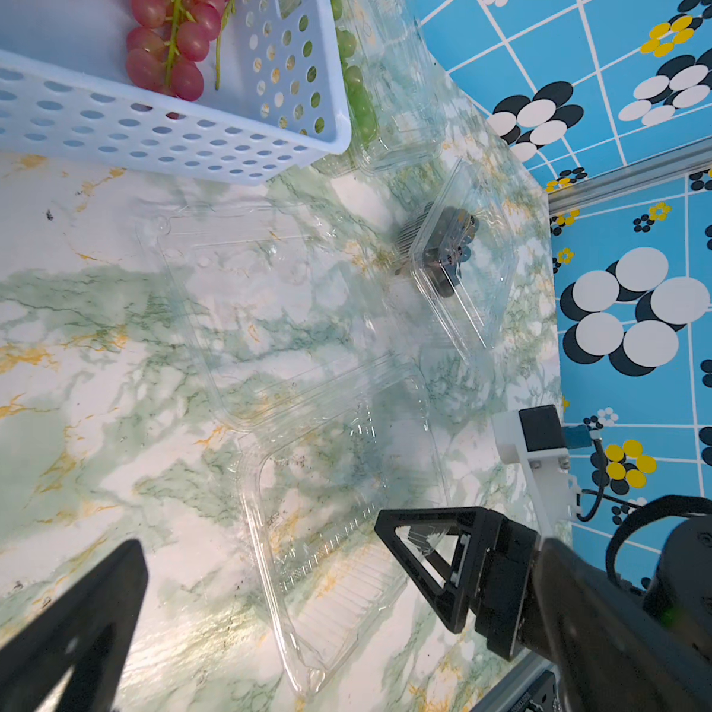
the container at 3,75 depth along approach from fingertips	90 millimetres
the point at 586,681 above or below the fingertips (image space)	below
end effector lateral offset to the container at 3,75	left by 109 millimetres
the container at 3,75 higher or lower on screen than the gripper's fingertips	higher
